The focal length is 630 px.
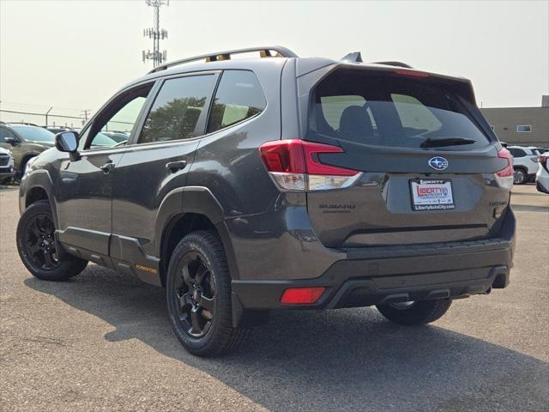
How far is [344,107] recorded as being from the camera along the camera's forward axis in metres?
3.56

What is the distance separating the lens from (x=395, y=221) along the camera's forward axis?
346 centimetres

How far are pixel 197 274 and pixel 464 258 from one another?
64.8 inches

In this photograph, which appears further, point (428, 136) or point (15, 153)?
point (15, 153)

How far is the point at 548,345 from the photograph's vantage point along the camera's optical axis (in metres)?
4.45

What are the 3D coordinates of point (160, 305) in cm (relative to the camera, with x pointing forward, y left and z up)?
(530, 96, -84)

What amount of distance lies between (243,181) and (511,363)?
214 cm

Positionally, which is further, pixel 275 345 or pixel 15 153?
pixel 15 153

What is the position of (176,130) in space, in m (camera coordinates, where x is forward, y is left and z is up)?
(4.39, 0.69, 0.53)

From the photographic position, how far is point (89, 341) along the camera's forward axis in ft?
14.0

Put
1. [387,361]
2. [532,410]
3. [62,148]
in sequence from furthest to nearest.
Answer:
[62,148], [387,361], [532,410]

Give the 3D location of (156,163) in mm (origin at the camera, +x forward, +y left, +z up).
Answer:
(4371, 823, 296)

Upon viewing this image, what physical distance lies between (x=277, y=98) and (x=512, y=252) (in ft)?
5.92

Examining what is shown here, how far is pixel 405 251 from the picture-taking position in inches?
136

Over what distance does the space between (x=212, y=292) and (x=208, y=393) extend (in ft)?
2.24

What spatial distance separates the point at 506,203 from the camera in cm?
403

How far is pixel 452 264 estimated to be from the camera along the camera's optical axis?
11.9 feet

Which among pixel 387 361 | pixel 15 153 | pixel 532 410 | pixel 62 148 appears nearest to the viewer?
pixel 532 410

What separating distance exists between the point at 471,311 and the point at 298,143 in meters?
2.86

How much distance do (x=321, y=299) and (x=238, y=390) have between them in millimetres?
711

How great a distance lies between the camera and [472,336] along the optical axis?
464 cm

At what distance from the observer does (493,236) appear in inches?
155

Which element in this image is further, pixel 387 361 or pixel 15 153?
pixel 15 153
